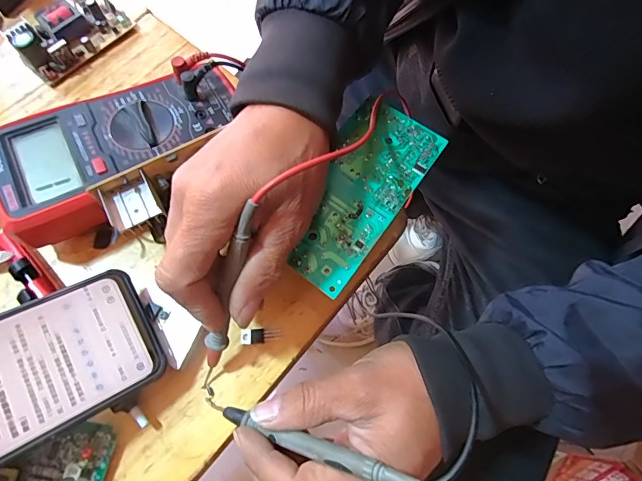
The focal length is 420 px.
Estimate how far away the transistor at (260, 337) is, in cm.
29.5
